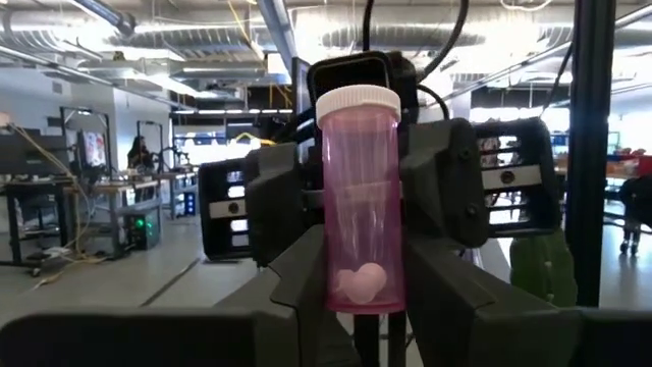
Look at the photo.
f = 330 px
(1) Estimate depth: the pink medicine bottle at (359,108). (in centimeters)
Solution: The depth is 10.0 centimeters.
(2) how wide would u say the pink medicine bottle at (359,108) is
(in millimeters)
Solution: It measures about 22 millimeters.
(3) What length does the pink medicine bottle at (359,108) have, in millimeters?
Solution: I'd say 66 millimeters.
